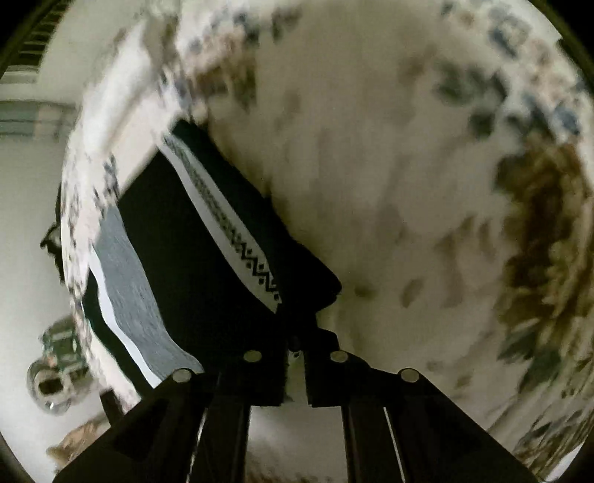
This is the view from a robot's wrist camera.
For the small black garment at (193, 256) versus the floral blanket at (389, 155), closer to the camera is the floral blanket.
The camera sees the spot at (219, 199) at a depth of 14.8 cm.
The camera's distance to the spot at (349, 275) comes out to 14.4 cm.
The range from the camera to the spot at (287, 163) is 15.7 cm.
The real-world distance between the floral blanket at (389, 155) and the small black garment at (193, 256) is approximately 15.4 cm.
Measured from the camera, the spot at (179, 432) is 4.3 cm away.
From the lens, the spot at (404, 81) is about 11.6 cm away.
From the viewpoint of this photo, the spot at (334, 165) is 14.3 cm away.
